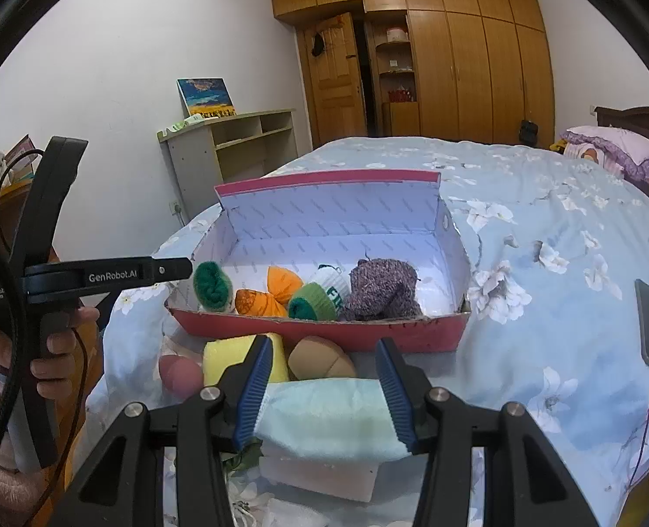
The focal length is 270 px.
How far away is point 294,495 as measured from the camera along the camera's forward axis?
0.134 m

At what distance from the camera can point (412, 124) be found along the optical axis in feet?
8.470

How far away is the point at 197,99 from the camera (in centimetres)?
143.0

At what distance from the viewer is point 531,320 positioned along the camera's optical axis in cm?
19.3

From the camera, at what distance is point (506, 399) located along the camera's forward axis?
141 mm

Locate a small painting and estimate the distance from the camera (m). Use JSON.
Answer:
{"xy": [205, 98], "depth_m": 1.499}

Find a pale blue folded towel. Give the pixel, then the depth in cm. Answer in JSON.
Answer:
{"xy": [328, 415], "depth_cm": 13.4}

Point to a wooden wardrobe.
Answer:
[472, 63]

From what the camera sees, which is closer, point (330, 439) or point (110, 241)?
point (330, 439)

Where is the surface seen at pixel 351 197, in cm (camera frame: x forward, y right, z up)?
(30.4, 3.2, 7.6)

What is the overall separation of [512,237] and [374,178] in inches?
7.50

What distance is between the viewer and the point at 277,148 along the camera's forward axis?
7.279 ft

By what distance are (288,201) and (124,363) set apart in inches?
11.07

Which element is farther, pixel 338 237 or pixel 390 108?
pixel 390 108

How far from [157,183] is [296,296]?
1.567 metres

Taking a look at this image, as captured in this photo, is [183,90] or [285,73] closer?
[183,90]

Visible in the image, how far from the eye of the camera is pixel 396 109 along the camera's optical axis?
2.588m

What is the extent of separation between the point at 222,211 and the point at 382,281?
24.0 cm

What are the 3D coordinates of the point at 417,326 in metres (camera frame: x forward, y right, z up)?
(0.183, 0.067, -0.046)

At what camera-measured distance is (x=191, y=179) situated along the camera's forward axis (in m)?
1.411
